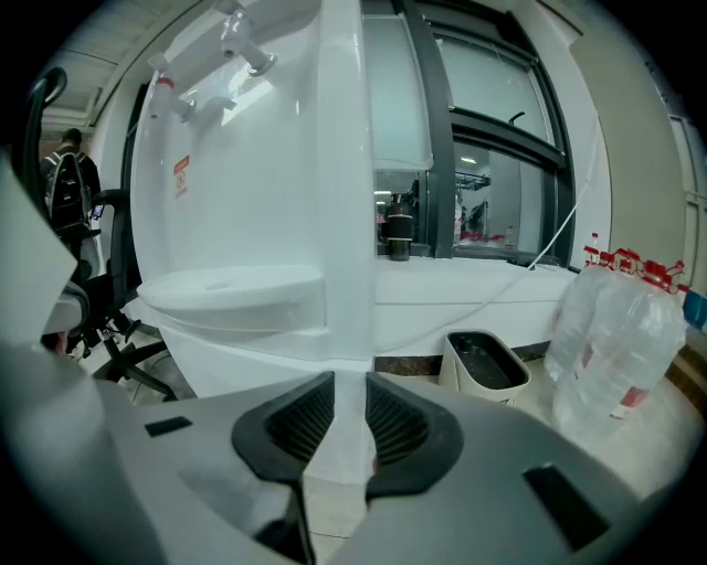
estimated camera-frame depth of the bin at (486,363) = 381 millimetres.
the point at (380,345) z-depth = 500 millimetres.
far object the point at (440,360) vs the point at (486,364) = The point at (440,360).
